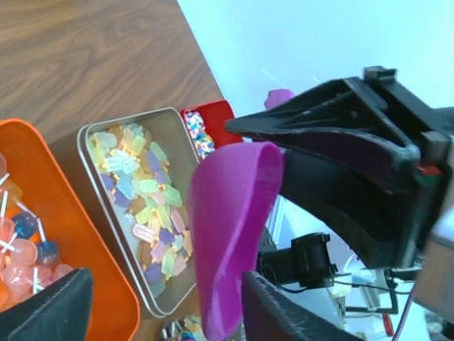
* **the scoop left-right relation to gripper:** right
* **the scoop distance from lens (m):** 0.164
